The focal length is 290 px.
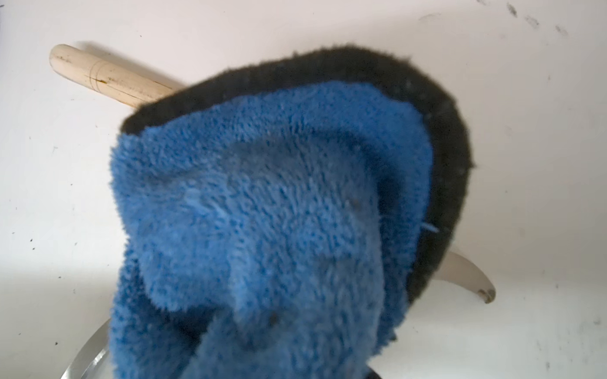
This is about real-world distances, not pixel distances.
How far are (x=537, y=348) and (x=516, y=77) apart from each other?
15.6 cm

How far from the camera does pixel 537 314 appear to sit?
0.18 metres

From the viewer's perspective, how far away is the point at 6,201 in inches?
8.49

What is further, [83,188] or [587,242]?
[83,188]

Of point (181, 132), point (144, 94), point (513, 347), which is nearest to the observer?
point (181, 132)

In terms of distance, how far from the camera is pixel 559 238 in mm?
191

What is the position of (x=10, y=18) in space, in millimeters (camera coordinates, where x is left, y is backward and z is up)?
(281, -254, 153)

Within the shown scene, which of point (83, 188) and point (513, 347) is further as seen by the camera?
point (83, 188)

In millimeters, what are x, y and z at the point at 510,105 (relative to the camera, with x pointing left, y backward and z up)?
(-131, -209, 50)

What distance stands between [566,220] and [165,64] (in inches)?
11.55

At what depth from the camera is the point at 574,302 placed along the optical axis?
0.18m

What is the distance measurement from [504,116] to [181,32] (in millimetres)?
245

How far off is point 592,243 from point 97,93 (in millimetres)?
357

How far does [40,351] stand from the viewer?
19.1 cm

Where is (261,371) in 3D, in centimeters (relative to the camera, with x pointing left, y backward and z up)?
(0.9, -5.8, -3.5)

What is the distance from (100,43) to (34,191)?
0.429ft

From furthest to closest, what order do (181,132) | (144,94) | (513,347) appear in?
(144,94)
(513,347)
(181,132)

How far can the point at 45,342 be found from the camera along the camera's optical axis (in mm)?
191

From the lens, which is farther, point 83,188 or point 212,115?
point 83,188

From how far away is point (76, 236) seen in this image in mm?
206

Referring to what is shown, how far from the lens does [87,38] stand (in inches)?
9.54

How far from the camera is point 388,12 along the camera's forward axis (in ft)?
0.75

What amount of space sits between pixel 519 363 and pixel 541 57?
0.586ft
